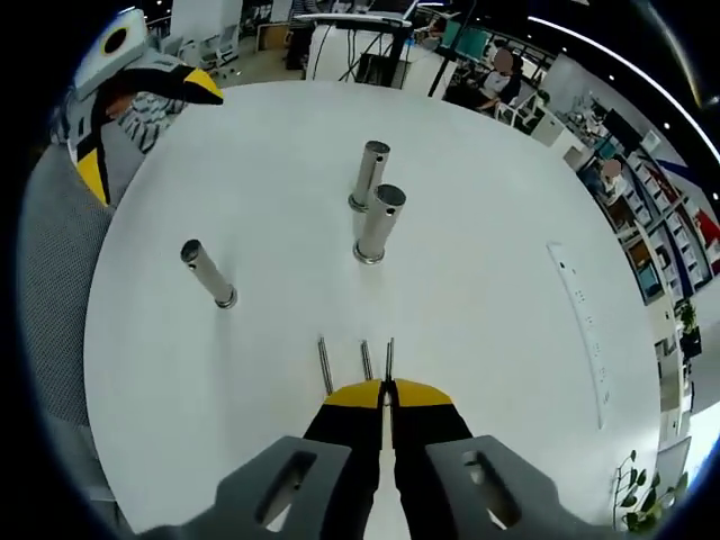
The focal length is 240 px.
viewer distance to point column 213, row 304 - 14.3 centimeters
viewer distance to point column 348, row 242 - 19.5 centimeters
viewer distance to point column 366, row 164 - 17.5 centimeters
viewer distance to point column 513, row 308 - 20.8 centimeters
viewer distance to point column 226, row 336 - 13.6 centimeters
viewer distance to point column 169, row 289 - 13.5 centimeters
